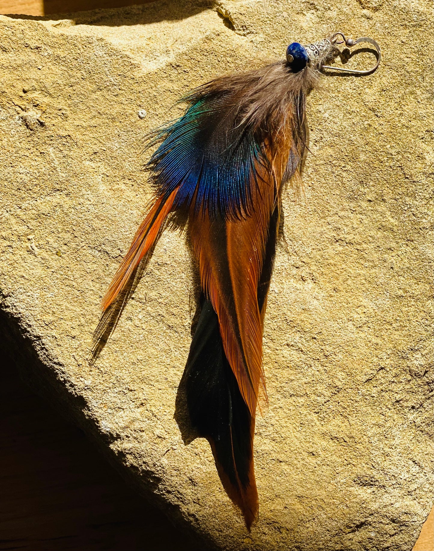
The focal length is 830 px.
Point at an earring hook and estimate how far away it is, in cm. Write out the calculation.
Position in the image: (349, 45)
Opposite edges: (330, 41), (380, 61)
Size in pixels = sqrt((380 - 330)**2 + (61 - 41)**2) = 54 px
Real size ~ 1.7 cm
Distance from the camera = focal length * real size / size in pixels = 830 * 1.7 / 54 = 26.1 cm
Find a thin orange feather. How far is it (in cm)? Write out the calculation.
Position in the image: (140, 246)
Opposite edges: (102, 309), (176, 188)
Size in pixels = sqrt((176 - 102)**2 + (309 - 188)**2) = 142 px
Real size ~ 4.3 cm
Distance from the camera = focal length * real size / size in pixels = 830 * 4.3 / 142 = 25.1 cm
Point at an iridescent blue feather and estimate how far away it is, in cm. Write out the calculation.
Position in the image: (207, 159)
Opposite edges: (204, 98), (211, 215)
Size in pixels = sqrt((211 - 204)**2 + (215 - 98)**2) = 117 px
Real size ~ 3.6 cm
Distance from the camera = focal length * real size / size in pixels = 830 * 3.6 / 117 = 25.5 cm
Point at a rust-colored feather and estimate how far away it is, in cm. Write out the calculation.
Position in the image: (239, 274)
Opposite edges: (250, 413), (283, 135)
Size in pixels = sqrt((283 - 250)**2 + (413 - 135)**2) = 280 px
Real size ~ 8.4 cm
Distance from the camera = focal length * real size / size in pixels = 830 * 8.4 / 280 = 24.9 cm
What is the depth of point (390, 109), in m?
0.265
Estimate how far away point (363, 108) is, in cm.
26.4
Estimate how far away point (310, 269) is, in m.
0.256
